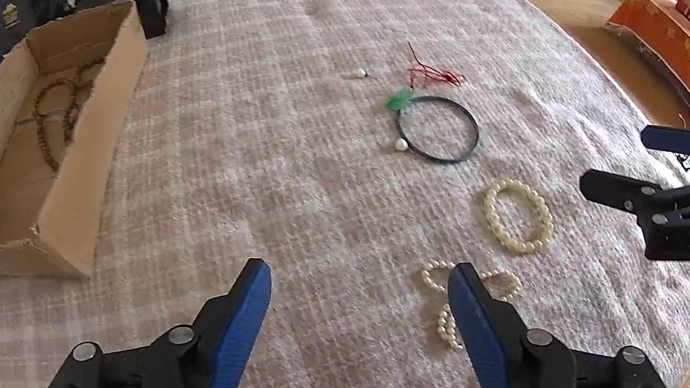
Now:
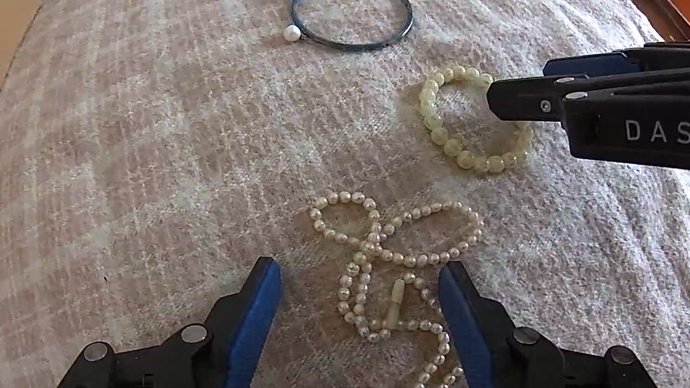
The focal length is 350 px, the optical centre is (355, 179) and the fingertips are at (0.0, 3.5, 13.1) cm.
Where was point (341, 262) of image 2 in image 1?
[439, 303]
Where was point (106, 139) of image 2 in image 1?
[261, 205]
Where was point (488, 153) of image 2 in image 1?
[525, 240]
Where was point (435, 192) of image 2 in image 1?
[493, 264]
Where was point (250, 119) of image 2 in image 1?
[379, 208]
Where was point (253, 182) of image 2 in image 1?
[383, 250]
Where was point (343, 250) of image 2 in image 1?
[440, 296]
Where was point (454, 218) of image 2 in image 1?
[504, 279]
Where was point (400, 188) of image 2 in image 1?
[473, 260]
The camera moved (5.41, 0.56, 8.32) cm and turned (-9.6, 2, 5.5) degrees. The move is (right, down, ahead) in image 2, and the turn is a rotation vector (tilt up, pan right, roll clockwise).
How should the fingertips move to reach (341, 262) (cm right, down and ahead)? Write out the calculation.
Same point in image 1: (439, 303)
Lens distortion: too large to triangulate
Depth by eye: about 12.5 cm
Right of the camera = (x - centre x) * depth / focal length = (341 - 355) * 12.5 / 350 = -0.5 cm
Down from the camera = (y - centre y) * depth / focal length = (262 - 179) * 12.5 / 350 = 3.0 cm
From the fingertips = (right, down, depth) - fingertips = (-0.5, 3.0, 12.5) - (0.0, 3.5, 13.1) = (-0.5, -0.5, -0.6) cm
Between the fingers? yes
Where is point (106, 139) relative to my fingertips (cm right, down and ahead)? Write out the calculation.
Same point in image 1: (261, 205)
Lens distortion: too large to triangulate
Depth by eye: about 14.0 cm
Right of the camera: about -12.3 cm
Down from the camera: about -2.0 cm
From the fingertips = (right, down, depth) - fingertips = (-12.3, -2.0, 14.0) - (0.0, 3.5, 13.1) = (-12.3, -5.5, 0.9) cm
Between the fingers? no
